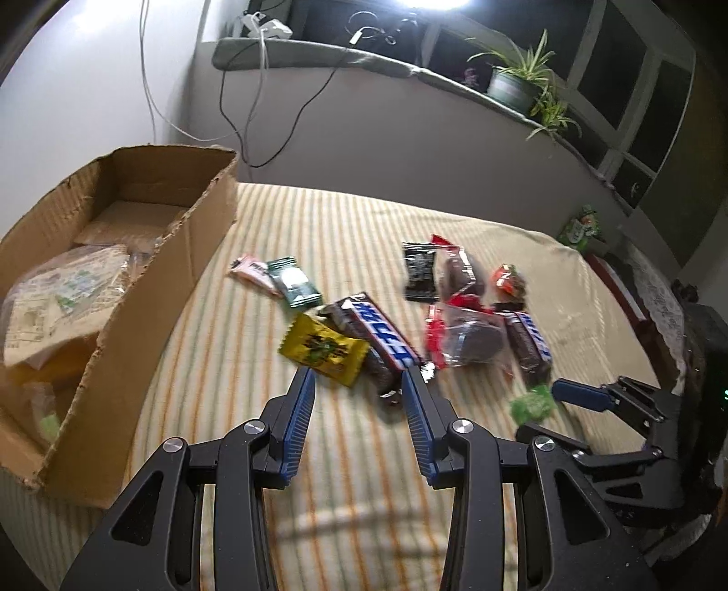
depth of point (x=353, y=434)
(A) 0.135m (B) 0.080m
(A)
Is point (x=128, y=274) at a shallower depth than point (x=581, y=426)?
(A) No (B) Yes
(B)
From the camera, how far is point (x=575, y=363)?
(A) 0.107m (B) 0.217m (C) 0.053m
(B)
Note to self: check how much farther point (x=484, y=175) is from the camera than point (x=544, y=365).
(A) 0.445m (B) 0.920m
(A)
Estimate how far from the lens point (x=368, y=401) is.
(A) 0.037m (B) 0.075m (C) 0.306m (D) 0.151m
(D)
